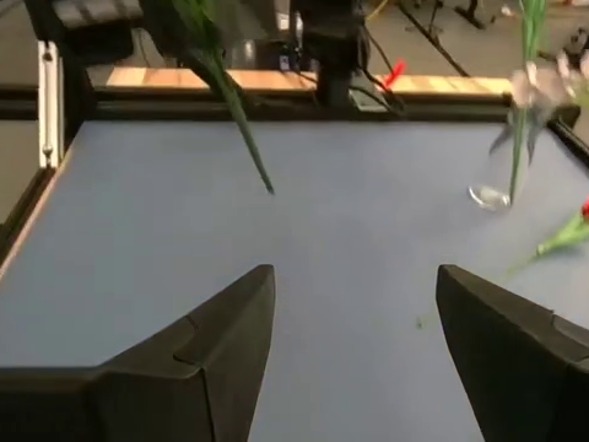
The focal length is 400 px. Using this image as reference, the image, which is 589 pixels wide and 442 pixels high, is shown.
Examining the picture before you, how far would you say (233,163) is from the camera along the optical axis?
52.2 cm

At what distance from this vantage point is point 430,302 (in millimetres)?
369

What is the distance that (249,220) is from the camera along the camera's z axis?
0.44 meters

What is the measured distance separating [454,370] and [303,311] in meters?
0.14

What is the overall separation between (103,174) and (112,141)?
0.08 meters

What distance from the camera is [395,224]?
0.45 m

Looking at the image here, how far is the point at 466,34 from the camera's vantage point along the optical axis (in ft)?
12.24

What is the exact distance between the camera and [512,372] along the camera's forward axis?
7.1 cm

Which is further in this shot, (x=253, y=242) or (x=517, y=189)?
(x=517, y=189)

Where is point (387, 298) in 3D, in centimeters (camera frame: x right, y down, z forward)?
(8.8, 7.3, 37.1)

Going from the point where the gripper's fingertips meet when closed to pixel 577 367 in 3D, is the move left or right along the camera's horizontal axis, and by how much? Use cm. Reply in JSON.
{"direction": "right", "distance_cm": 2.2}

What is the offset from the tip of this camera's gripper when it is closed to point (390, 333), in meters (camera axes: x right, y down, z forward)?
(0.065, 0.080, 0.235)

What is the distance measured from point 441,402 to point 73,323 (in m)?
0.30

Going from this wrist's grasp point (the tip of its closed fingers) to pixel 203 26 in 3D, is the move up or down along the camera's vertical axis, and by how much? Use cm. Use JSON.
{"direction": "up", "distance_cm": 10.5}

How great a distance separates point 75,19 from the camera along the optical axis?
238 millimetres

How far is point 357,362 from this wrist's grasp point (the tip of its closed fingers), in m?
0.24

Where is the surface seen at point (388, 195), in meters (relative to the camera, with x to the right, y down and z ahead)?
(0.117, -0.031, 0.487)

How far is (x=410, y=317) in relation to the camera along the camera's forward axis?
0.36 metres

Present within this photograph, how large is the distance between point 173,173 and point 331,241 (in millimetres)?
216

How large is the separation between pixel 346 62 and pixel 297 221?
26.4 cm

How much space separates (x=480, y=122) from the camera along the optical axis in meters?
0.65

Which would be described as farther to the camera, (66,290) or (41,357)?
(66,290)

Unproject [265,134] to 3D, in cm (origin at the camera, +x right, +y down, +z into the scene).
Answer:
(-4.0, -12.5, 57.9)

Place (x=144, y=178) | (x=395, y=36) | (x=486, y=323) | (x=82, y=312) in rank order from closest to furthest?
(x=486, y=323)
(x=82, y=312)
(x=144, y=178)
(x=395, y=36)

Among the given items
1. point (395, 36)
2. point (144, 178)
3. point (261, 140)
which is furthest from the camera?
point (395, 36)

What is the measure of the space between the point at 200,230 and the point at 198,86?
315 mm

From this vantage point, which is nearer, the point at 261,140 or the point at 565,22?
the point at 261,140
